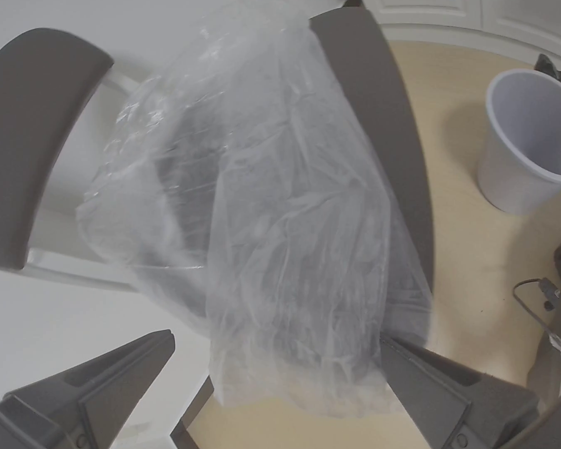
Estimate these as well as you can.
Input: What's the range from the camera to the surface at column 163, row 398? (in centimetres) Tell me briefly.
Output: 50.8cm or so.
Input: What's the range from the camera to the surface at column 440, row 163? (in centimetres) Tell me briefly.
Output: 47.8cm or so.
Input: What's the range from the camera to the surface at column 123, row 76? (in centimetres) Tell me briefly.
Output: 29.1cm or so.
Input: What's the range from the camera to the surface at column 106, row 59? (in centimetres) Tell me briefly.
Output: 24.8cm or so.
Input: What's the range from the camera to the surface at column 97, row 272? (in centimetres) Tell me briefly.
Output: 25.6cm or so.
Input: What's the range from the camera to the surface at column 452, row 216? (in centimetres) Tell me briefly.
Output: 43.7cm or so.
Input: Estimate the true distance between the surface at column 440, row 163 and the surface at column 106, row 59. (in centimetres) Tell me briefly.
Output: Roughly 76.7cm in a straight line.
